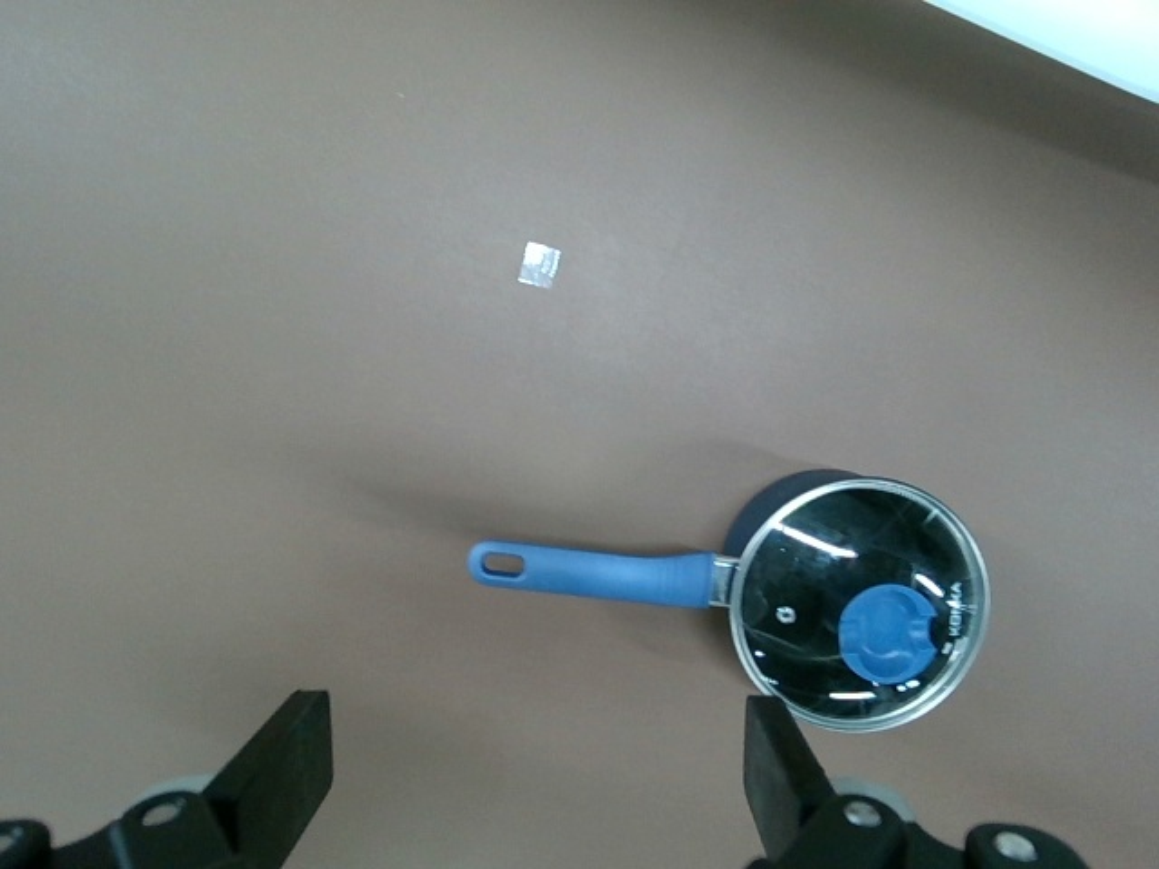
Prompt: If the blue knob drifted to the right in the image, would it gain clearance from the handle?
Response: yes

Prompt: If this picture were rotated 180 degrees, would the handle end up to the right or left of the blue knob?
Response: right

